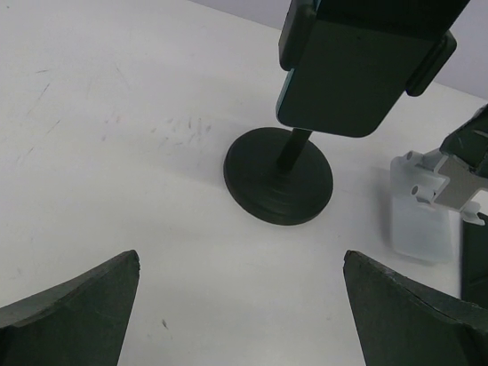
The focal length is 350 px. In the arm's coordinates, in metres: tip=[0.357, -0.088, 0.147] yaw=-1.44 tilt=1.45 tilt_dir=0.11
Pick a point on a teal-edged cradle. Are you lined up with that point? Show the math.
Teal-edged cradle: at (357, 63)
Where the gripper would land, going straight down: (203, 334)
Offset right in the picture ≈ 0.058 m
Offset up in the picture ≈ 0.108 m
Picture right, in the arm's axes = (cos(yaw), sin(yaw)) = (cos(-1.44), sin(-1.44)) = (0.130, -0.991)
Picture up, in the arm's axes = (-sin(yaw), cos(yaw)) = (0.991, 0.130)
Move = offset right · picture right + offset up · picture up = 0.058 · (0.130, -0.991) + 0.108 · (0.991, 0.130) = (0.115, -0.043) m
Target = tip + move = (0.357, -0.088) + (0.115, -0.043) = (0.472, -0.131) m
Length of the move = √(0.115² + (-0.043)²) = 0.123 m
Lined up (within 0.02 m)? 0.123 ≥ 0.02, so no
